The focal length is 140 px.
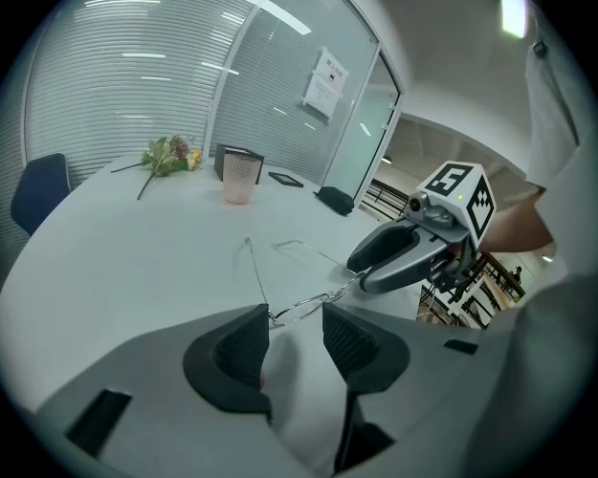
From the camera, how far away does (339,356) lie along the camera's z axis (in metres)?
0.07

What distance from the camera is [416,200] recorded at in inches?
6.02

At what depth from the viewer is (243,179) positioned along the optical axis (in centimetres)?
26.7

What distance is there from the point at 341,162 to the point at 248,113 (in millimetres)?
1038

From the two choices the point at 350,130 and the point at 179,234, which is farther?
the point at 350,130

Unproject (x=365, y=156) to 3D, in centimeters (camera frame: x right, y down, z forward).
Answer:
(85.3, -106.3, 161.1)

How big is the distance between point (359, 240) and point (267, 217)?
0.768 feet

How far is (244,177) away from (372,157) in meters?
2.12

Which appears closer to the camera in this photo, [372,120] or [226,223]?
[226,223]

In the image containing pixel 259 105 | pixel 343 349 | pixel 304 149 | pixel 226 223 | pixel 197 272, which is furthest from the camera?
pixel 304 149

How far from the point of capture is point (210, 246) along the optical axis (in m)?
0.18

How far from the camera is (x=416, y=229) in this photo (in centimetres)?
15.6

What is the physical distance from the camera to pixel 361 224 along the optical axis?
1.569ft

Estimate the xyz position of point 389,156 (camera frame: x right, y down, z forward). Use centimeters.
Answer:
(308.5, -278.5, 401.0)

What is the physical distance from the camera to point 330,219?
0.41 m

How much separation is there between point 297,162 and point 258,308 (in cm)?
115.2

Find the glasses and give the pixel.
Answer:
[299,307]

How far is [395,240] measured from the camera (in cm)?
17.9
